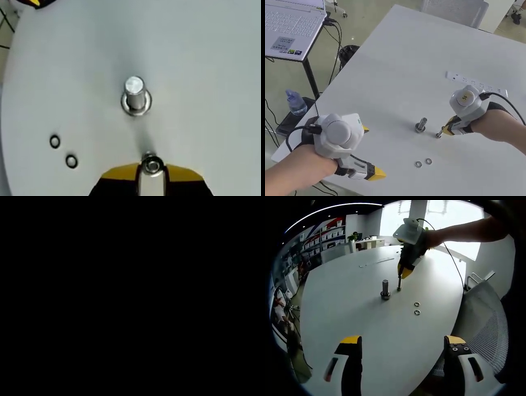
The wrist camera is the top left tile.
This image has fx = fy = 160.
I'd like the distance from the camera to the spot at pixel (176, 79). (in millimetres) 203
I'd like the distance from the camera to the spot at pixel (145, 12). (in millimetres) 246
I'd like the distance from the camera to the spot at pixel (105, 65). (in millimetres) 218
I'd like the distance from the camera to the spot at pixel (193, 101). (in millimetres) 191
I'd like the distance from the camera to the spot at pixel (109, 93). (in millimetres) 205
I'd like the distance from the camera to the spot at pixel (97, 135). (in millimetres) 189
